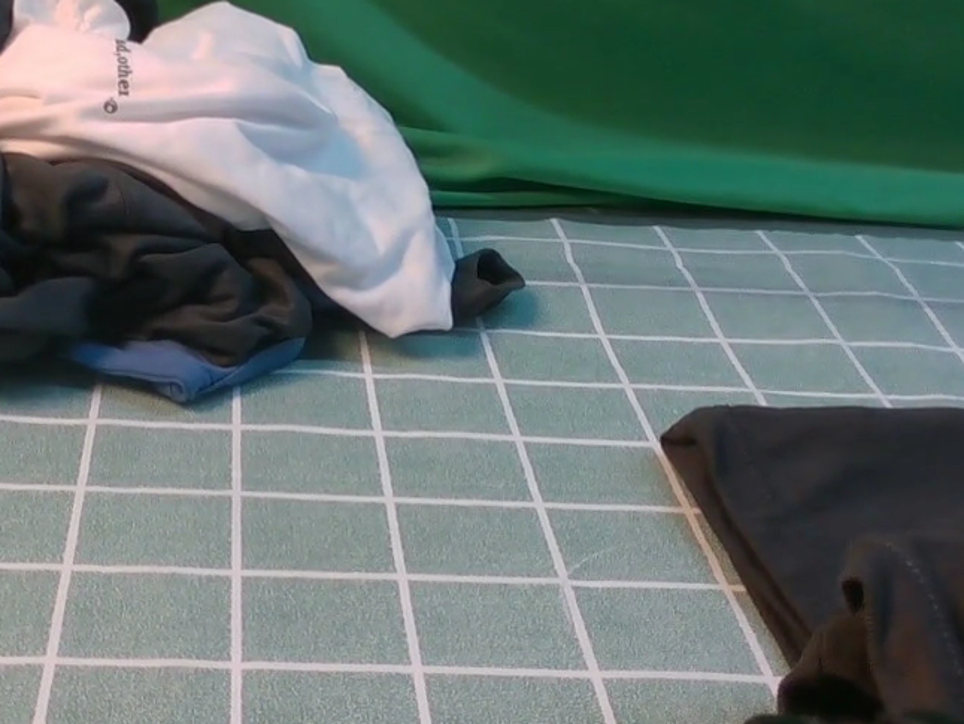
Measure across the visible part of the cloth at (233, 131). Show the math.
Actual span ≈ 17.4 cm
Opposite edges: (12, 25), (438, 230)
Span in the image = √((438 − 12)² + (230 − 25)²) = 473 px
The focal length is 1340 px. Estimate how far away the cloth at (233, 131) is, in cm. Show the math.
Distance = focal length × actual span / span in the image = 1340 × 17.4 / 473 = 49.3 cm
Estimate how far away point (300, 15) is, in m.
0.621
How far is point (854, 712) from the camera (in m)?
0.323
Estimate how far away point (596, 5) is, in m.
0.623
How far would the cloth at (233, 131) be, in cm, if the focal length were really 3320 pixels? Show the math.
Distance = focal length × actual span / span in the image = 3320 × 17.4 / 473 = 122.1 cm
